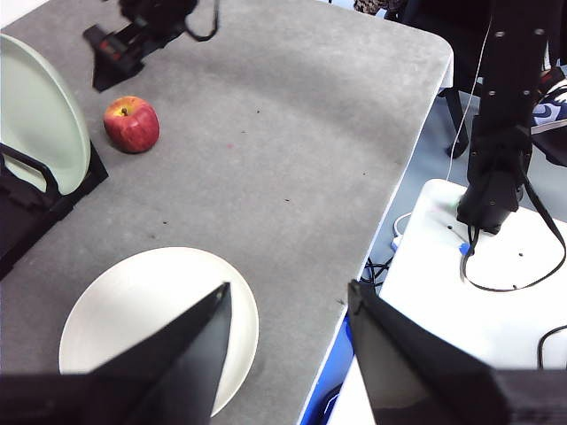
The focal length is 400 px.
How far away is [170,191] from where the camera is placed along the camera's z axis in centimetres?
55.9

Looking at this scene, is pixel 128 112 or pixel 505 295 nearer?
pixel 505 295

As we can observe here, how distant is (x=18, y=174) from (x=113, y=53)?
0.691 ft

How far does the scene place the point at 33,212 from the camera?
519 mm

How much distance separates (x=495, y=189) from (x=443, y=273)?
12.2 cm

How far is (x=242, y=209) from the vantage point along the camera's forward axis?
1.797 ft

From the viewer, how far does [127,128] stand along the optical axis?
0.552 metres

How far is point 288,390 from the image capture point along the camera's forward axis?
41.8cm

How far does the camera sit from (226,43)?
0.767 m

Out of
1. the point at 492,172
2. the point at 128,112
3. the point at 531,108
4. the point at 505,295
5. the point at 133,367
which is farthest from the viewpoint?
the point at 128,112

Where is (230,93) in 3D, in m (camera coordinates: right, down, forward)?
(-0.101, -0.204, 0.686)

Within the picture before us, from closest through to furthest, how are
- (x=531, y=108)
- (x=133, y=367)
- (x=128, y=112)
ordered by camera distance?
(x=133, y=367) < (x=531, y=108) < (x=128, y=112)

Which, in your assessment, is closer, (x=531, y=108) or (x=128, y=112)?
(x=531, y=108)

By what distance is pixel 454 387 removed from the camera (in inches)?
2.59

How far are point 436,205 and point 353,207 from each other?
124 millimetres

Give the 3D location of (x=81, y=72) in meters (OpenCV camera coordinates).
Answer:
(-0.359, -0.243, 0.698)

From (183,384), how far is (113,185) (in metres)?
0.527

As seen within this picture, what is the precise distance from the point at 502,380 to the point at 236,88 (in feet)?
2.268

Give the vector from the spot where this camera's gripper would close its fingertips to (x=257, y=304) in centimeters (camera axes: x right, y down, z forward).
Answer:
(-3.8, 8.0, 33.7)

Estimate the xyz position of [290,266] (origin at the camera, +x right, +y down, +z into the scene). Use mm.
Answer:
(0, 67, 500)

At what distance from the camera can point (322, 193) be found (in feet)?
1.874

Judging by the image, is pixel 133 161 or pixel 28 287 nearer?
pixel 28 287

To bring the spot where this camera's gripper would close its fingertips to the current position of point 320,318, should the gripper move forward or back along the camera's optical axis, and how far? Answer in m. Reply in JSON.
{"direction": "forward", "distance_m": 0.331}

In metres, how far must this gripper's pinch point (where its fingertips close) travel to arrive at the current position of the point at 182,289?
0.367

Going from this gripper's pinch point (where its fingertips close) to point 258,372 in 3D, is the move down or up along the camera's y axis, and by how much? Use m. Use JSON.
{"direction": "down", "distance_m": 0.142}

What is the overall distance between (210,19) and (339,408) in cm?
74.3

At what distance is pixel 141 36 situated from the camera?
1.616ft
